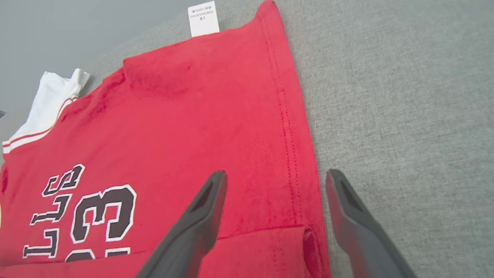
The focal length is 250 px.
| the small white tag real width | 25 mm |
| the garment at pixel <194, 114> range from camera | 191 mm |
